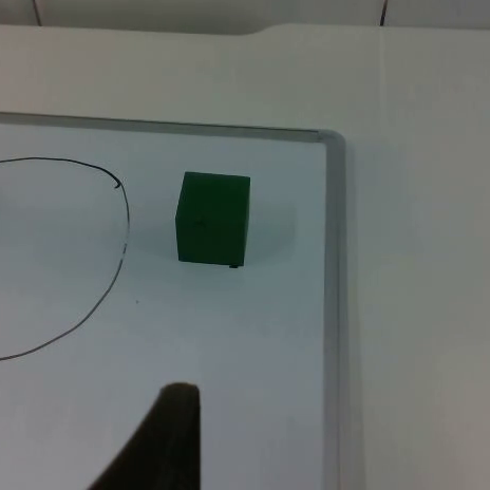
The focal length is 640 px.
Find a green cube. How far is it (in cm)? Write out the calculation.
Pixel: (213, 217)
Edge pixels: (208, 263), (215, 175)
Size in the image = √((215 - 208)² + (263 - 175)²) = 88 px
True size ≈ 6.6 cm
Depth = focal length · true size / size in the image = 640 · 6.6 / 88 = 48.0 cm
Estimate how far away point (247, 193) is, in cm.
46.5
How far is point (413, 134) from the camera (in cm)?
59.4
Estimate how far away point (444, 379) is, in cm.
42.3
